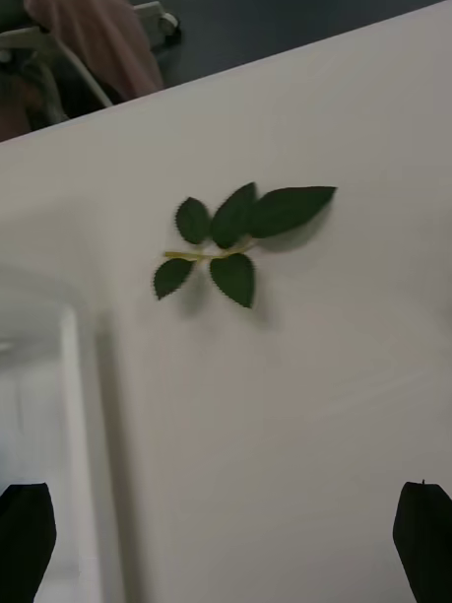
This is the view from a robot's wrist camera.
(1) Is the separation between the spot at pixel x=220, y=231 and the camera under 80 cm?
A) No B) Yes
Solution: B
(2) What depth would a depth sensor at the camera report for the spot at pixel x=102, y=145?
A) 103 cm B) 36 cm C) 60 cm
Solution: B
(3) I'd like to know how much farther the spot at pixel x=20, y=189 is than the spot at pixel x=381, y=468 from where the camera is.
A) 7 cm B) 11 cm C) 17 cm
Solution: B
